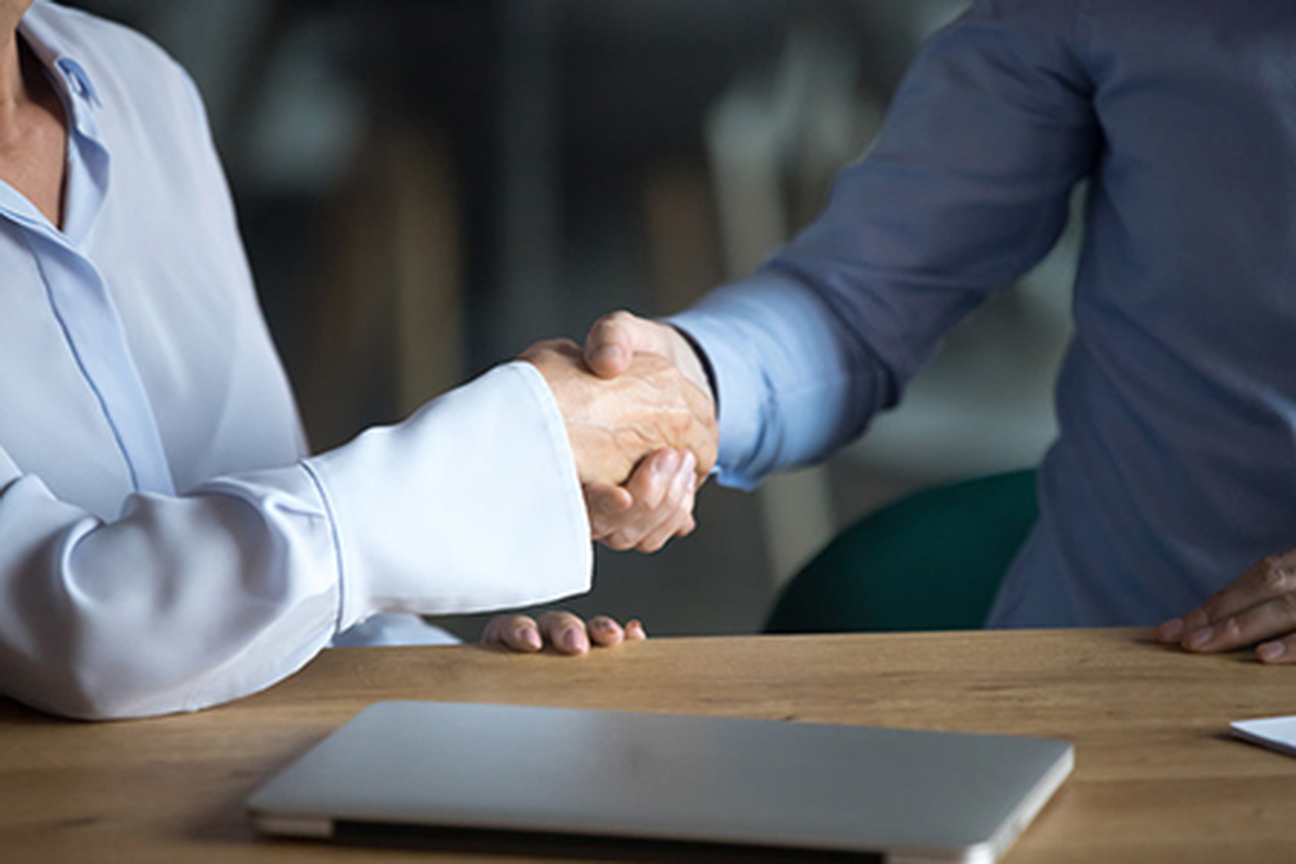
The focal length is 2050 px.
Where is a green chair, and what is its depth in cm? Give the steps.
Pixel: (914, 563)
Edge pixels: (767, 629), (1038, 505)
Apparent span = sqrt((1038 - 767)**2 + (629 - 505)**2) = 298 px
Physical span ~ 23.0 cm
Distance = focal length * physical span / apparent span = 2050 * 23.0 / 298 = 158.2 cm
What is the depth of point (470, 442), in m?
1.046
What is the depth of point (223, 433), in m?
1.311
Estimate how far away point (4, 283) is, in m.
1.150
